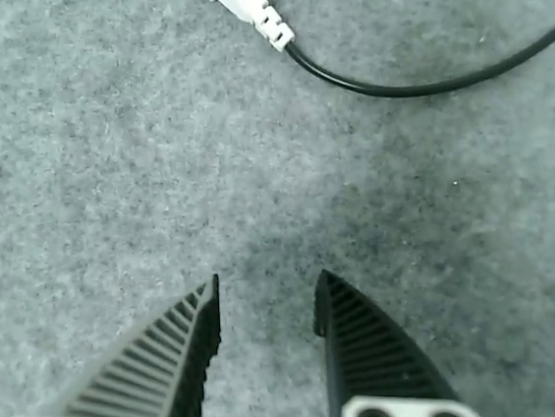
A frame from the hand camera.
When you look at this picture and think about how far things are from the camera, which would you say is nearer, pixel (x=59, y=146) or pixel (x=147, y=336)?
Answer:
pixel (x=147, y=336)
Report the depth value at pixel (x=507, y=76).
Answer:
~15.9 cm
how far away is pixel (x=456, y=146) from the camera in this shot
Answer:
~16.1 cm
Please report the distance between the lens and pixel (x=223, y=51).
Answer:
~16.6 cm
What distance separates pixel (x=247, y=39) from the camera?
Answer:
~16.5 cm
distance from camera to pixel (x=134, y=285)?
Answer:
~17.0 cm
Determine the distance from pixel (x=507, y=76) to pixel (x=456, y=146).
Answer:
~2.9 cm
